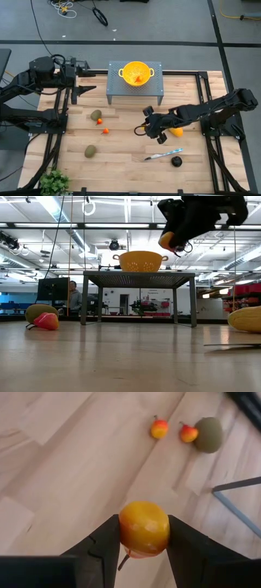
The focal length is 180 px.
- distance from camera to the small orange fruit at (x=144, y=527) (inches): 3.4
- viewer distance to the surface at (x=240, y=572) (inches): 1.8
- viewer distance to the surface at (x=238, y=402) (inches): 18.8
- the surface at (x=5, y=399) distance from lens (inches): 9.2
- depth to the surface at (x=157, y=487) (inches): 12.4
